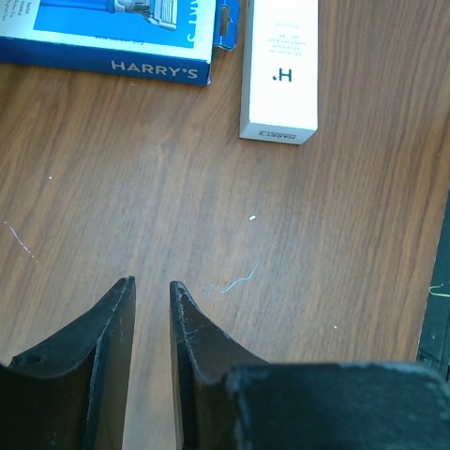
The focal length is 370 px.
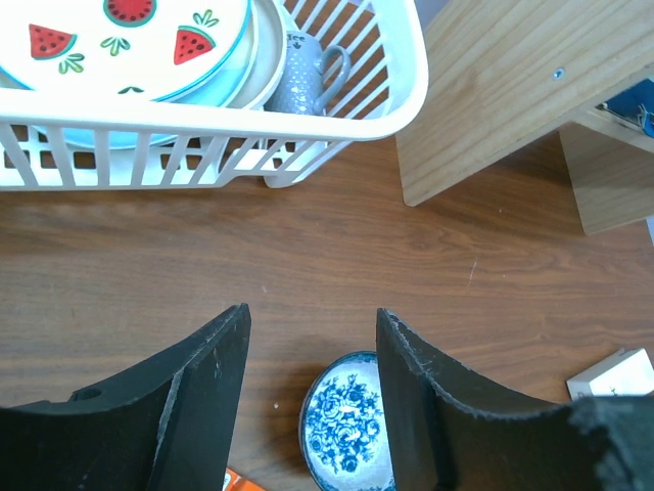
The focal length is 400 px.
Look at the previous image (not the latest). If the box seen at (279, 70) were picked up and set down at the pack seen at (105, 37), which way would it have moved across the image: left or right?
left
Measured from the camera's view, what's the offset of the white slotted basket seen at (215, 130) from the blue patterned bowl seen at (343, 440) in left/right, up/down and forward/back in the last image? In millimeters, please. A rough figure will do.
left by 73 mm, up by 236 mm, back by 140 mm
